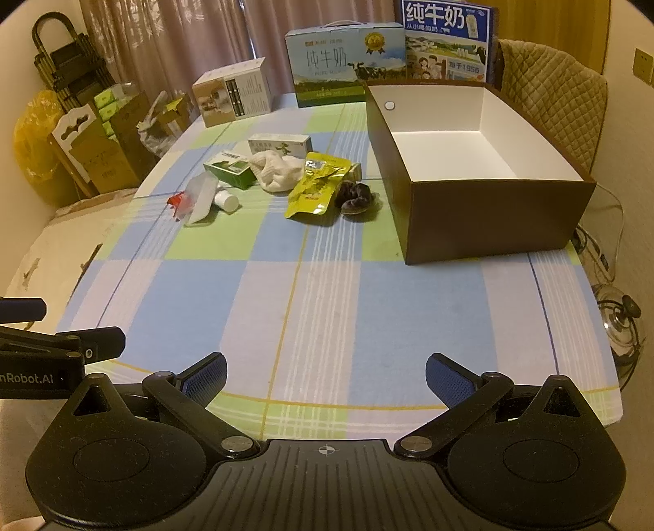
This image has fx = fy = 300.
**Question:** What's the spatial distance between the white bottle at column 226, row 201 and the dark scrunchie at column 354, row 197?
1. 19.6cm
2. 27.5cm
**Answer:** 1

**Question:** How far is the white cloth at column 275, row 170 to the point at column 477, row 89?
1. 42.2cm
2. 63.1cm
**Answer:** 1

**Question:** closest to cam between the point at column 173, row 128 and the white cloth at column 275, row 170?
1. the point at column 173, row 128
2. the white cloth at column 275, row 170
**Answer:** 2

**Question:** How far from the camera would you say the point at column 241, row 382 is?
1. 28.7cm
2. 18.9cm
**Answer:** 1

**Question:** Give the 3D distance separating the green carton at column 230, row 166 and the yellow snack pouch at column 318, row 185.
1. 38.7cm
2. 18.8cm
**Answer:** 2

**Question:** I'd like the distance from the camera to the yellow snack pouch at column 318, row 185.
1. 40.8cm
2. 27.5cm
3. 12.5cm
4. 18.6cm
**Answer:** 1

**Question:** Calculate the distance from the quilted chair at column 552, row 102 to the empty brown box at column 491, row 217.
1. 69.9cm
2. 117.0cm
**Answer:** 1

**Question:** Along the viewing direction, how far away is the quilted chair at column 552, row 102?
1. 118.7cm
2. 57.0cm
3. 27.4cm
**Answer:** 2

